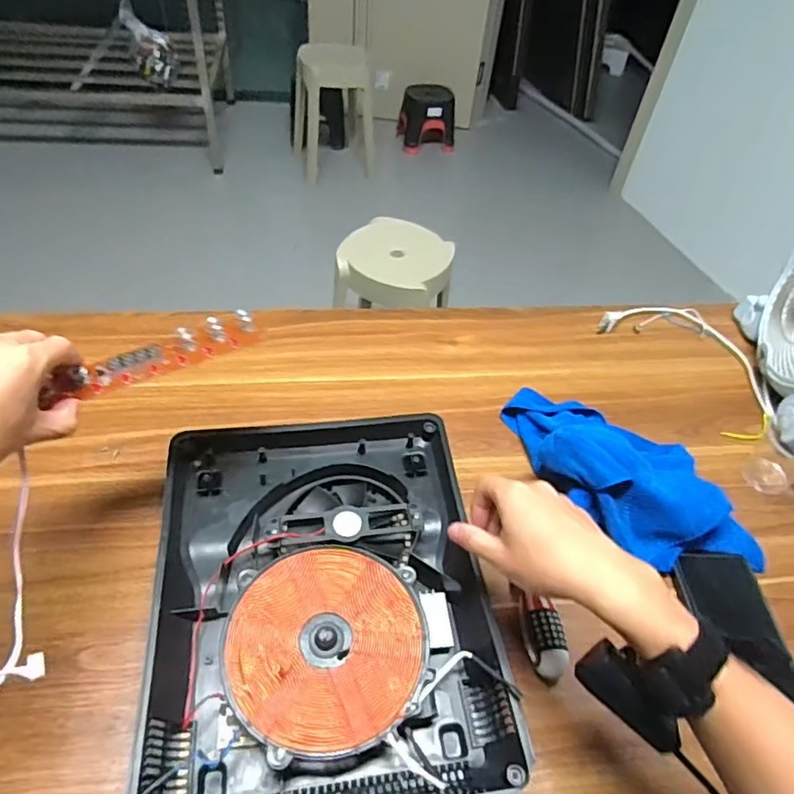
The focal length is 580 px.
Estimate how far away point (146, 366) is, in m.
0.46
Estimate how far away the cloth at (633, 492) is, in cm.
60.4
